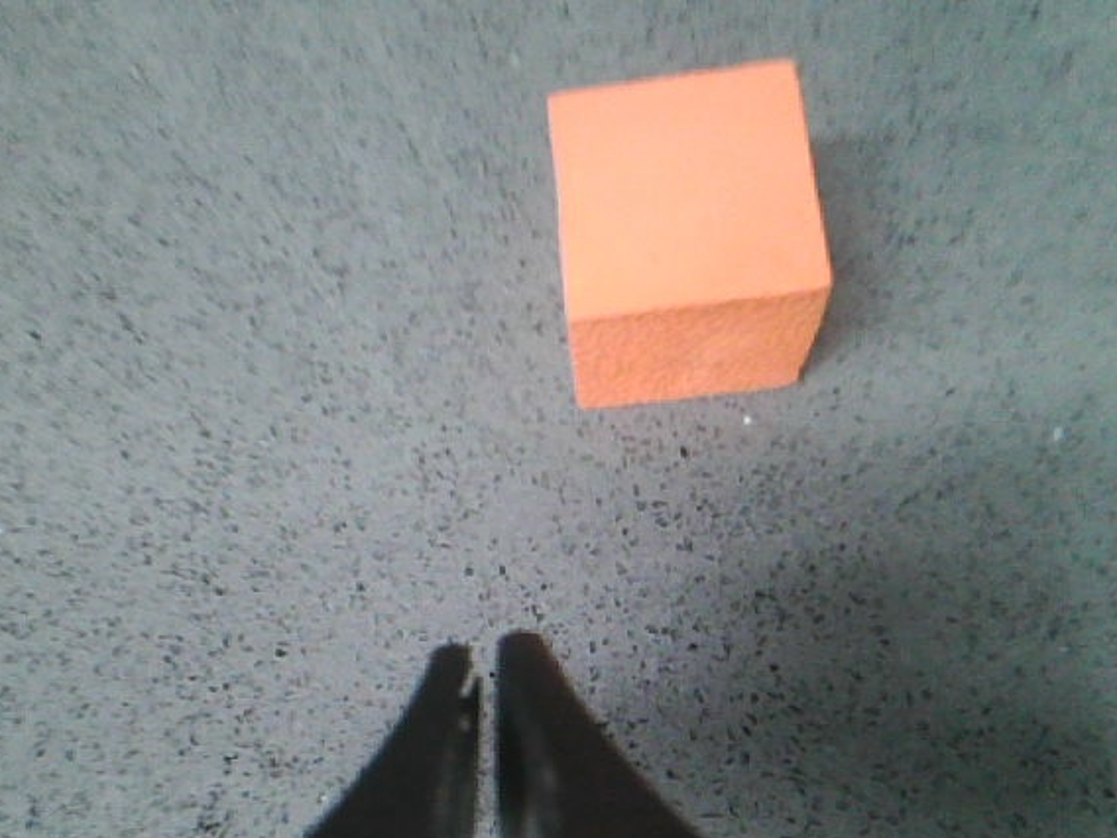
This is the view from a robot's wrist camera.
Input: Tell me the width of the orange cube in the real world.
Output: roughly 2 in
